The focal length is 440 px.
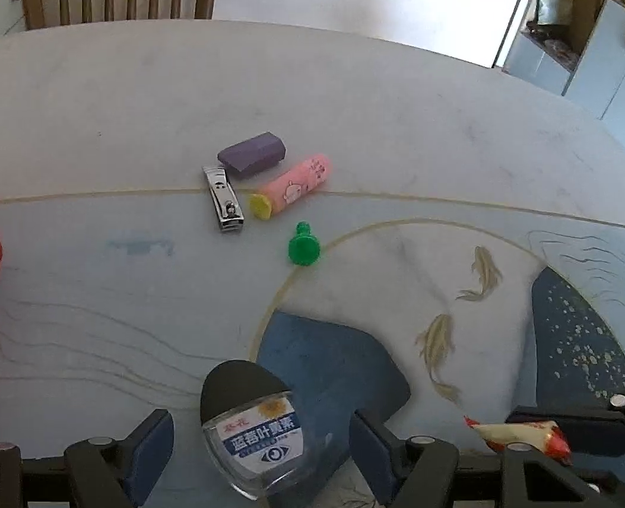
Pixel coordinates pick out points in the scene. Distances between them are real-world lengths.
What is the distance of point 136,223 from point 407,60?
14.61 inches

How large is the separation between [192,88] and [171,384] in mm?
249

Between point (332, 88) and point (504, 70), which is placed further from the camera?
point (504, 70)

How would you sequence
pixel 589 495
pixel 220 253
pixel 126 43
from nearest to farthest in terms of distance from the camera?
pixel 589 495 → pixel 220 253 → pixel 126 43

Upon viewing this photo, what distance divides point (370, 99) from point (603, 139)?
365 mm

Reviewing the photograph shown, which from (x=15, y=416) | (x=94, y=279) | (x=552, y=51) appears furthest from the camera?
(x=552, y=51)

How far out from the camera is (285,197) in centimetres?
23.8

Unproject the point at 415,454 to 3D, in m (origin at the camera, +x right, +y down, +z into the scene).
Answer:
(0.026, 0.048, 0.098)

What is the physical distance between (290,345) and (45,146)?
0.696 ft

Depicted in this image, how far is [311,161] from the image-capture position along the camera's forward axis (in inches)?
10.18

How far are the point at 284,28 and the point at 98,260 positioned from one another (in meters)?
0.37

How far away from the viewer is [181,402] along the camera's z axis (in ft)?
0.53

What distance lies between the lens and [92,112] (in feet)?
0.94

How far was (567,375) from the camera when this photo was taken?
21.4 cm

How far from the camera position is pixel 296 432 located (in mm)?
145

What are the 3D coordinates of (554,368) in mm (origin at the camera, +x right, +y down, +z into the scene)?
(136, 58, 215)

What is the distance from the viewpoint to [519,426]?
0.14 metres

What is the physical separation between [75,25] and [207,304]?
1.351 feet

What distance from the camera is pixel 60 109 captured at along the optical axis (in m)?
0.28

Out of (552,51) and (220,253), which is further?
(552,51)

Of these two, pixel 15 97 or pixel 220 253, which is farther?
pixel 15 97

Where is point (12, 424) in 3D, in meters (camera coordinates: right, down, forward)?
(-0.118, 0.065, 0.137)

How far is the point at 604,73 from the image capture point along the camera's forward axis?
1.90 m
